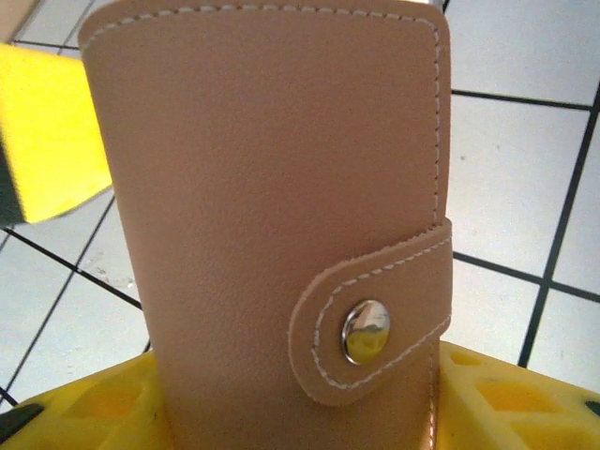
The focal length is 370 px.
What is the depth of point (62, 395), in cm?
6.8
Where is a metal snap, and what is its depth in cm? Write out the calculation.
Pixel: (366, 331)
Edge pixels: (355, 363), (375, 301)
Size in the image = sqrt((375 - 355)^2 + (363 - 301)^2) = 65 px
Actual size: about 1.1 cm
Distance from the camera = focal length * actual size / size in the image = 370 * 1.1 / 65 = 6.3 cm
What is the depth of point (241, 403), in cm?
6.1
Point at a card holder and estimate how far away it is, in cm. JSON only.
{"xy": [262, 187], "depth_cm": 5.6}
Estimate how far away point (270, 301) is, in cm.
5.8
